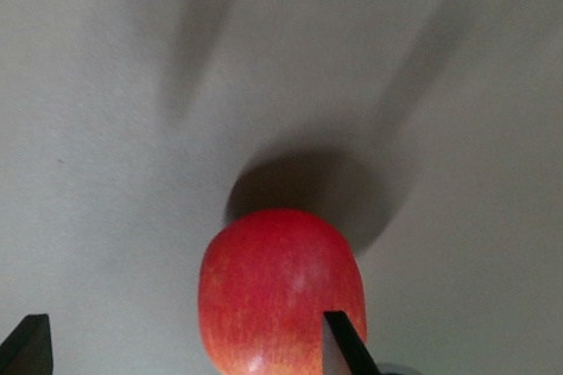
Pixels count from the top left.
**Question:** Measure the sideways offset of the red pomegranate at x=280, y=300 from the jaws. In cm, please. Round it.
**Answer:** right by 3 centimetres

